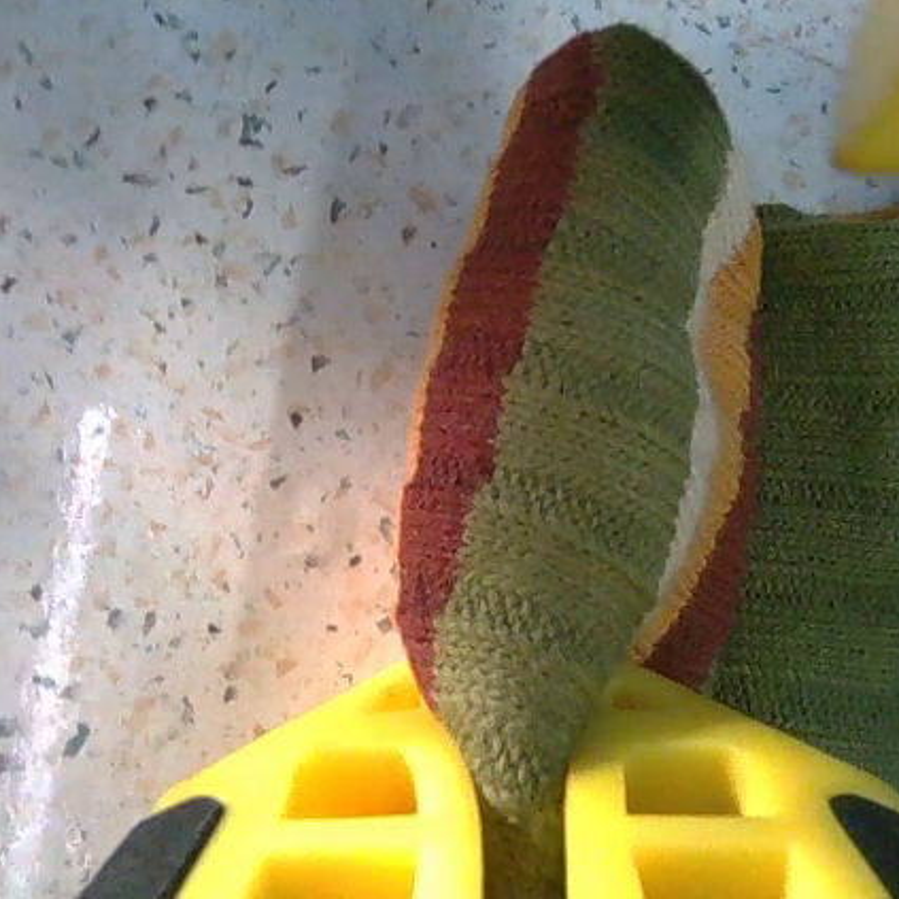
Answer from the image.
three-part fingertip move to the sock at (581, 468):
right 0.5 cm, up 3.4 cm and back 0.6 cm
